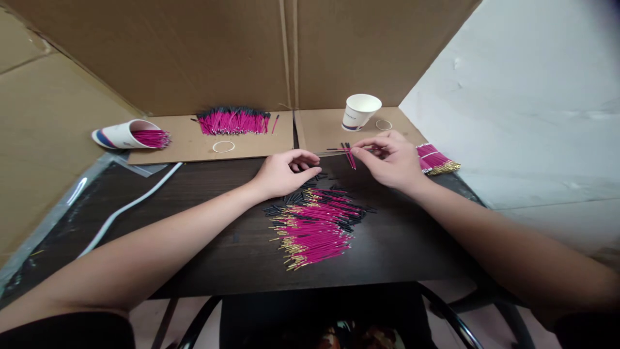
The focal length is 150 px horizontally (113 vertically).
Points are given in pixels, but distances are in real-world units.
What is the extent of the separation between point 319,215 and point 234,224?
0.152m

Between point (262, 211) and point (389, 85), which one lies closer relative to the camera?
point (262, 211)

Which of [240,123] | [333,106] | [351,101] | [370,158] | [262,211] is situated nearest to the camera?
[370,158]

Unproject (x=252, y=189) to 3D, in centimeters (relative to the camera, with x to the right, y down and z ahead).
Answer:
(-8.3, 3.0, 24.6)

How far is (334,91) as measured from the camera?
394 millimetres

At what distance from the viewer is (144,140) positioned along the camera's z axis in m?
0.334

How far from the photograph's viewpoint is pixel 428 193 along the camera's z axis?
234 mm

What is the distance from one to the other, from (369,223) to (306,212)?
11.5 cm

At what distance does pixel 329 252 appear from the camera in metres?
0.245

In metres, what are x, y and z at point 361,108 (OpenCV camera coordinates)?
(0.122, -0.187, 0.324)

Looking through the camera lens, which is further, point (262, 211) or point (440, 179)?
point (440, 179)

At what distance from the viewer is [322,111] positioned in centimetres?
43.3

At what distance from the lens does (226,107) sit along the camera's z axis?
385mm

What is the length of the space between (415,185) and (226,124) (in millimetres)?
423

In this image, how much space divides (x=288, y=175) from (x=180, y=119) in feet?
1.233

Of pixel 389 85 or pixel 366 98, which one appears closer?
pixel 366 98

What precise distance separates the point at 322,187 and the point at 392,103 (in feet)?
1.283

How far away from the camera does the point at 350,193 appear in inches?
12.21

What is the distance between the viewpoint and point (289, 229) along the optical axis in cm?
26.4

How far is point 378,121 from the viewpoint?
0.418m

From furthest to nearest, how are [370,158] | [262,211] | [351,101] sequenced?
1. [351,101]
2. [262,211]
3. [370,158]

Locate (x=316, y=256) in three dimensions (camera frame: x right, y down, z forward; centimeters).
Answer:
(2.0, 16.7, 24.1)

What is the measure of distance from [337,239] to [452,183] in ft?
0.970
